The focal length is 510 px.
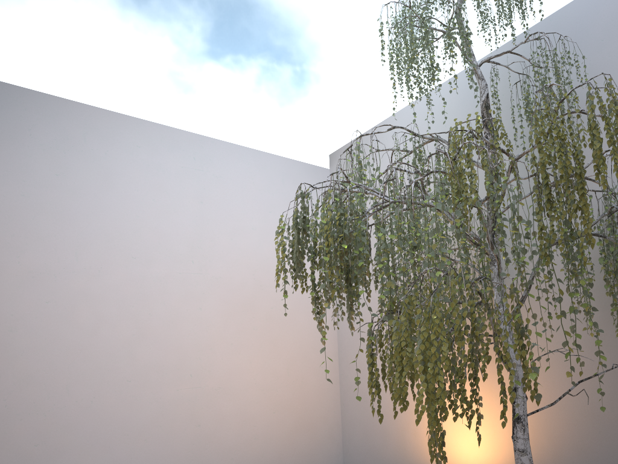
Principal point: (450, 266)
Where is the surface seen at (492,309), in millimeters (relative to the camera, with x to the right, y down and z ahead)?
(167, 170, 2029)

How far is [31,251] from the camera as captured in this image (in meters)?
3.25

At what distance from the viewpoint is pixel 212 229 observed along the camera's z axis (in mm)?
4162

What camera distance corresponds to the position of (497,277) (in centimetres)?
289

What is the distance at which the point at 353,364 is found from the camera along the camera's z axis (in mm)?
4623

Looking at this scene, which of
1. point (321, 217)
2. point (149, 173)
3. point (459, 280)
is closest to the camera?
point (459, 280)

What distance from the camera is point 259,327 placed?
14.0 ft

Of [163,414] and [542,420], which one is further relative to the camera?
[163,414]

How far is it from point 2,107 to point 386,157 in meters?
2.67

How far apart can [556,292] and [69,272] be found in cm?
323

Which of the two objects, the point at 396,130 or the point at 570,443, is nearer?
the point at 570,443

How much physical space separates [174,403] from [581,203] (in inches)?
128

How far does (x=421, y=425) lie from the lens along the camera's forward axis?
3.98 meters

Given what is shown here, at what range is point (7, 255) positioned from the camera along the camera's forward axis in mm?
3161

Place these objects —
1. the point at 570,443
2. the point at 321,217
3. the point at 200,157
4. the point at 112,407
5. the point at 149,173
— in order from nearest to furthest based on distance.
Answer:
the point at 321,217
the point at 570,443
the point at 112,407
the point at 149,173
the point at 200,157

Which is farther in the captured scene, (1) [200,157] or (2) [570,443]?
(1) [200,157]

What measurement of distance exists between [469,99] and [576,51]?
931 mm

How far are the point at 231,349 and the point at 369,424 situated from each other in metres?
1.32

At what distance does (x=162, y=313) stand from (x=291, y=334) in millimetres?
1071

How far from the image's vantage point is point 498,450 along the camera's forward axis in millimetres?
3474

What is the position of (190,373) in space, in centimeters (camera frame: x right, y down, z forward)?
(-194, 80, 380)

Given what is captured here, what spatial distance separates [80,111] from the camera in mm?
3633

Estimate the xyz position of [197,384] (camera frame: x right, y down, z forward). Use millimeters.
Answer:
(-1900, 888, 3817)
